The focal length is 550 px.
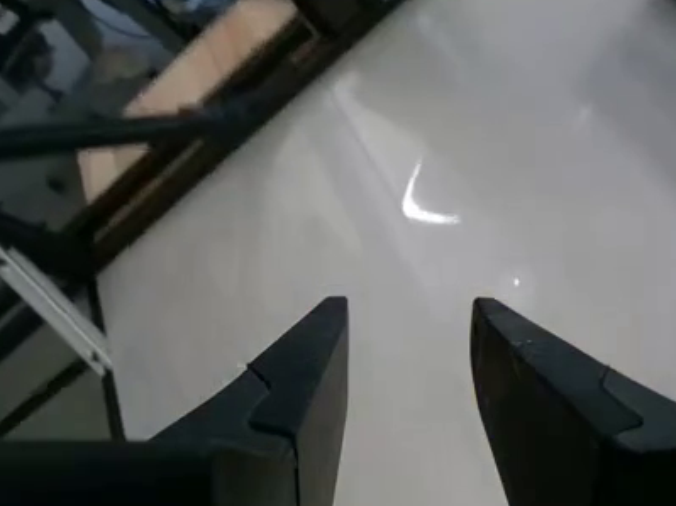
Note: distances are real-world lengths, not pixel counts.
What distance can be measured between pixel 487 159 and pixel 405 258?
9.0 cm

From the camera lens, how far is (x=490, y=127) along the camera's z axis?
38.9 cm

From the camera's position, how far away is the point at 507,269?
0.349 meters

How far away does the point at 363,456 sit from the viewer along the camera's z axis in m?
0.361

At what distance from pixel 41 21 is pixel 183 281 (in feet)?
5.497

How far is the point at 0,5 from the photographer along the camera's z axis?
1.704 m

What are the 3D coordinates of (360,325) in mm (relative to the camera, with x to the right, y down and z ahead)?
(16, 52, 395)

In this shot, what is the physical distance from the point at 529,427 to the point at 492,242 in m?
0.293

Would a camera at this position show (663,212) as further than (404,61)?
No

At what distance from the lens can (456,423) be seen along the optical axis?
13.17 inches

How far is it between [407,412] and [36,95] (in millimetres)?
2005

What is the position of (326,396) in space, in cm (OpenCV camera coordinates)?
(-0.2, 2.0, 7.6)

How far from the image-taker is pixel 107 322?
55.8 centimetres

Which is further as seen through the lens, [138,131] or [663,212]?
[138,131]

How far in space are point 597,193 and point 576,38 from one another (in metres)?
0.122

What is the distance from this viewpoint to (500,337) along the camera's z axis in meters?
0.087

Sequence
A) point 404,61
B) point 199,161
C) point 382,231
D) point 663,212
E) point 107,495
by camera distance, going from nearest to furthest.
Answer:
point 107,495 → point 663,212 → point 382,231 → point 404,61 → point 199,161

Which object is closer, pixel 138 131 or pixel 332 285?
pixel 332 285

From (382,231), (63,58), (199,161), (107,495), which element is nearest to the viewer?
(107,495)

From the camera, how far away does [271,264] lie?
462 millimetres

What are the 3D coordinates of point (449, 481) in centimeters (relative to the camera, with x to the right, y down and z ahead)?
(6.6, 13.5, 32.6)

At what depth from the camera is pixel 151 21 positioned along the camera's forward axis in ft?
5.768

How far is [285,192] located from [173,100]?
7.67 inches
